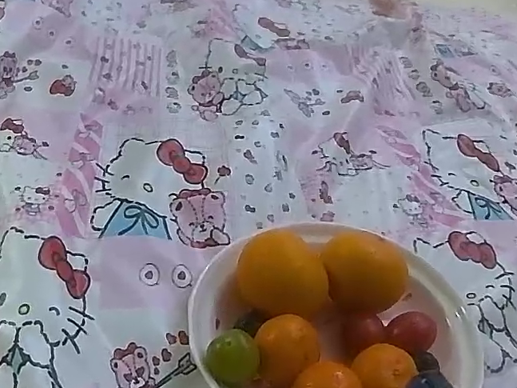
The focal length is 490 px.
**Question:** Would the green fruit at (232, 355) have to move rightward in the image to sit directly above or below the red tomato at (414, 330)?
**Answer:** Yes.

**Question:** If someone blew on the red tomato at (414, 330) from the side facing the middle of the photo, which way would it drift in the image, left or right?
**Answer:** Right.

